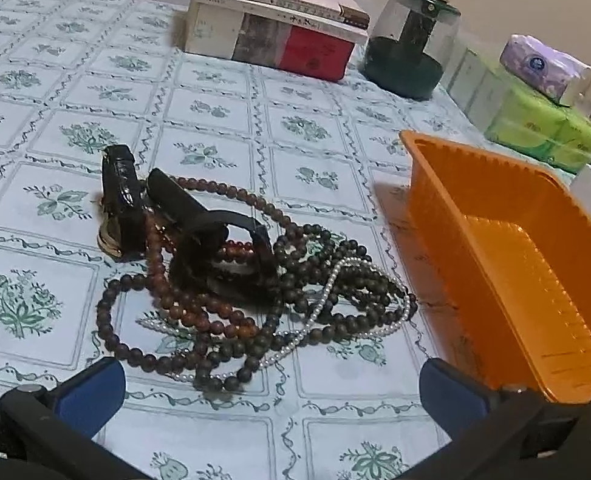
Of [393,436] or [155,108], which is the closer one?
[393,436]

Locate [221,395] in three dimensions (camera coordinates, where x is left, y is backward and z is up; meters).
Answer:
(0.036, -0.212, -0.077)

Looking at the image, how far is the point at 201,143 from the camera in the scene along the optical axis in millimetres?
367

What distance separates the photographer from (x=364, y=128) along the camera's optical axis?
479 millimetres

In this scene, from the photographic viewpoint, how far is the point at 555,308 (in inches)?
13.95

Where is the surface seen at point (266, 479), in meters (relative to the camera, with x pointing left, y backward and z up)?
(0.012, -0.186, -0.109)

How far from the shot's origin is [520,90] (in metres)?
0.585

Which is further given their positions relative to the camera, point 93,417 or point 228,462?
point 228,462

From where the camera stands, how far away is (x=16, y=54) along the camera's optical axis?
394mm

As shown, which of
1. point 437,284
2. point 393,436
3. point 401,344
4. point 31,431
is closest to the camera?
point 31,431

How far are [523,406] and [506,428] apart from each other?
10 millimetres

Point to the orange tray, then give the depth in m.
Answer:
[523,207], 0.432 m

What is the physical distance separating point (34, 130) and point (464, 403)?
348 mm

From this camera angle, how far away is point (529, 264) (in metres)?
0.394

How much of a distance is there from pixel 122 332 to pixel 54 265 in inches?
2.35

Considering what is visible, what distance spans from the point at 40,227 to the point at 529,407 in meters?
0.266

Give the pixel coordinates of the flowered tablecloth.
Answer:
(0, 152)

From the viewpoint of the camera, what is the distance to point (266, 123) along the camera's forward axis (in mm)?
429

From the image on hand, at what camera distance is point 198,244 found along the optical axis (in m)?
0.256
